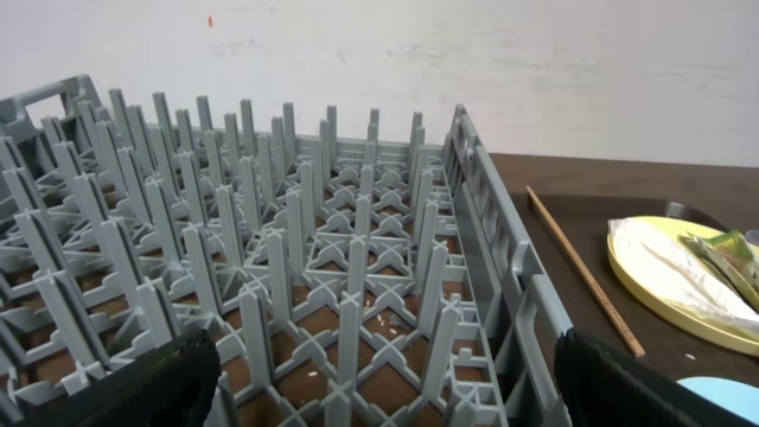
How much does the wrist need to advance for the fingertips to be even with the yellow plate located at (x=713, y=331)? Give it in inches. 6.5 inches
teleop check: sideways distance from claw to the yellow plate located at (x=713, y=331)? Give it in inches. Right: 10.5 inches
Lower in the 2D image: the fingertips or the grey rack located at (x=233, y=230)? The fingertips
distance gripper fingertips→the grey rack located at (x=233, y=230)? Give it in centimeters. 24.7 centimeters
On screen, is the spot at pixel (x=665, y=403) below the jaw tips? Yes
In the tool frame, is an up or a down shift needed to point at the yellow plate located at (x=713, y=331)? Down
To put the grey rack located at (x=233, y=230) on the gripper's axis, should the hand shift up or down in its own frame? Down
